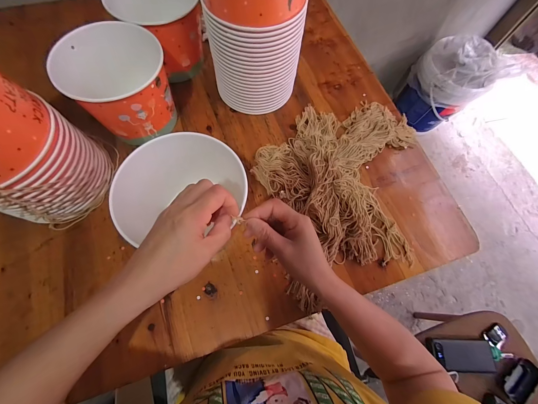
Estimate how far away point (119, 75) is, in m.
0.36
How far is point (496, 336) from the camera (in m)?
0.63
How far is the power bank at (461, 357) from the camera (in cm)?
61.3
